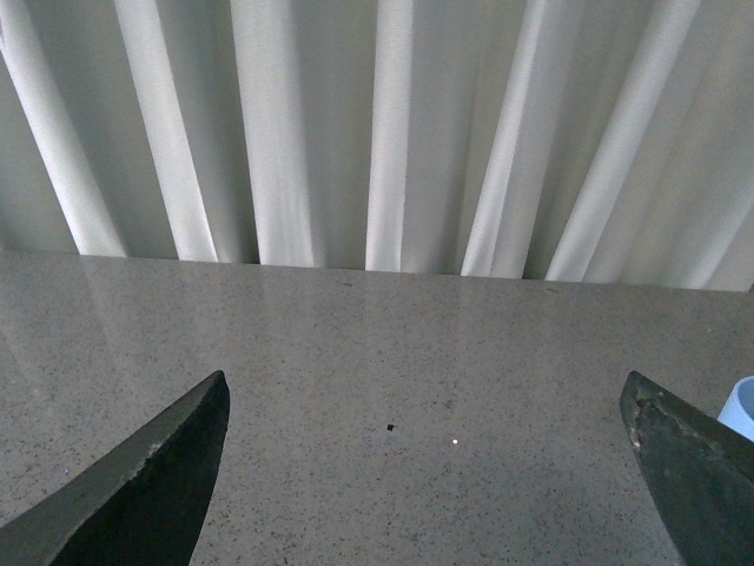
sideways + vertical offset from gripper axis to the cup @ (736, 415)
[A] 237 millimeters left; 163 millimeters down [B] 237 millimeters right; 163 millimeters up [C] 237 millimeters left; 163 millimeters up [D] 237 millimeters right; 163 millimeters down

D

